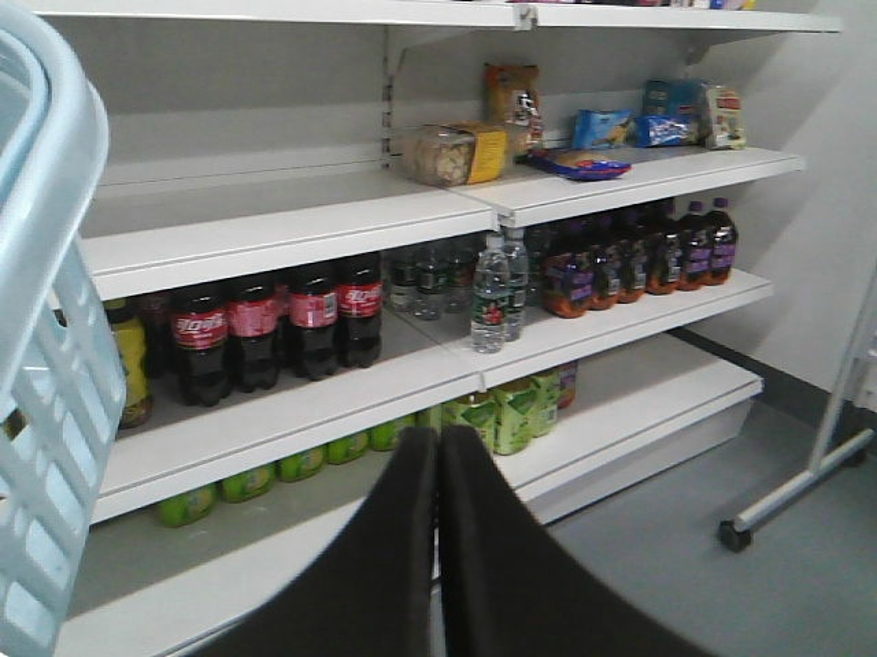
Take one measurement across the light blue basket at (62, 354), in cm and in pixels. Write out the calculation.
Real size ≈ 16.9 cm
Edge pixels: (62, 39), (62, 622)
Size in the image = 622 - 39 = 583 px
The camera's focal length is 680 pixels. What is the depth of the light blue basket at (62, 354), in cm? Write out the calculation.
Distance = focal length × real size / size in the image = 680 × 16.9 / 583 = 19.7 cm
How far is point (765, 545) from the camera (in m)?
1.43
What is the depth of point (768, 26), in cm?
130.9
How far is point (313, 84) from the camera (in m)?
1.18
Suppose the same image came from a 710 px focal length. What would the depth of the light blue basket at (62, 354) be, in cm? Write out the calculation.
Distance = focal length × real size / size in the image = 710 × 16.9 / 583 = 20.6 cm
